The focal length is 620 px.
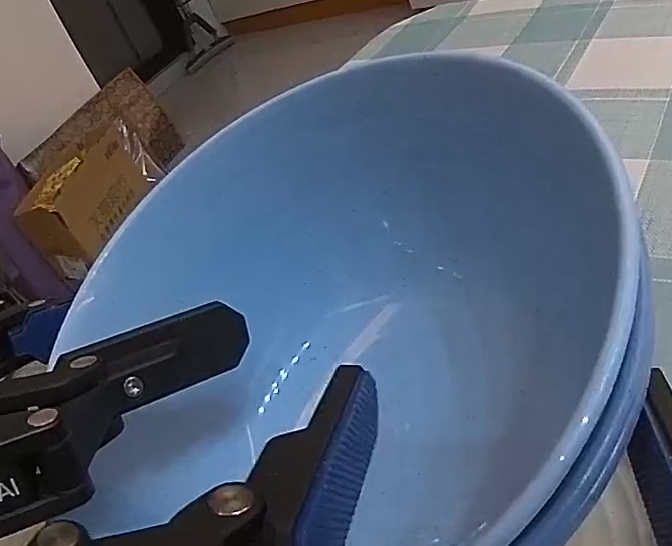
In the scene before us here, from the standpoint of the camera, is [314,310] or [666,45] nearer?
[314,310]

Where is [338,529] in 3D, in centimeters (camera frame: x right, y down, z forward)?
(-0.1, 3.9, 8.9)

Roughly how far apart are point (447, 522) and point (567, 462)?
6.6cm

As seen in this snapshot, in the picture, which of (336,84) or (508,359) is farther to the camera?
(336,84)

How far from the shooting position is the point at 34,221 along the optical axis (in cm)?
135.1

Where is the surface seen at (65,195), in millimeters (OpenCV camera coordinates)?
(-641, -163, 1326)

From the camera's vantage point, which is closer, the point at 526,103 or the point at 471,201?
the point at 526,103

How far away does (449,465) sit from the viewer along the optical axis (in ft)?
0.510

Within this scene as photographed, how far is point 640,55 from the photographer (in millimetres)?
371

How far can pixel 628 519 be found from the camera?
0.521 ft

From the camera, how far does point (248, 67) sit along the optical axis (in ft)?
7.654

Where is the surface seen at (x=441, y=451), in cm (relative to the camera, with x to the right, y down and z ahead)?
(2.7, 4.9, 16.1)

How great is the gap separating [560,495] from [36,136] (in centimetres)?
193.1

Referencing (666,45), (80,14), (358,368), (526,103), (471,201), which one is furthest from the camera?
(80,14)

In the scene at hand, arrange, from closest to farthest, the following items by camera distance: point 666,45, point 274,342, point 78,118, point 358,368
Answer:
1. point 358,368
2. point 274,342
3. point 666,45
4. point 78,118

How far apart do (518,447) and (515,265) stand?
5.1cm

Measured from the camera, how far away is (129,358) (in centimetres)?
14.8

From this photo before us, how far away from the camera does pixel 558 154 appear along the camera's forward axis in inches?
5.55

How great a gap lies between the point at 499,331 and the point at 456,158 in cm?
5.2

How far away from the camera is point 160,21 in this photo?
2.593m

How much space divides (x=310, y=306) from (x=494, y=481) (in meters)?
0.093

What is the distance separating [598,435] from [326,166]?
0.450ft

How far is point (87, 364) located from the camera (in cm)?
13.9
